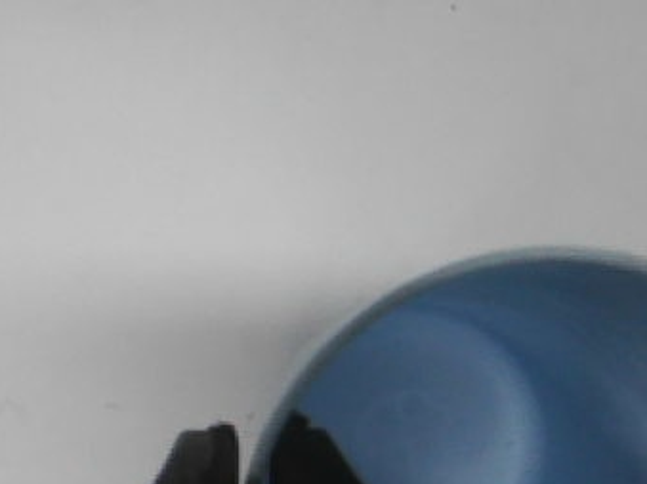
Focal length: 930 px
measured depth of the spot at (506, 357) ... 19 centimeters
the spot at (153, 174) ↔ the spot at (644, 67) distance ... 11 centimeters
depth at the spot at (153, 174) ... 20 centimeters
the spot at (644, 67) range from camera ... 21 centimeters
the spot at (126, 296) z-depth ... 19 centimeters
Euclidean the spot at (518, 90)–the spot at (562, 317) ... 5 centimeters
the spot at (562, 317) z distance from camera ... 18 centimeters
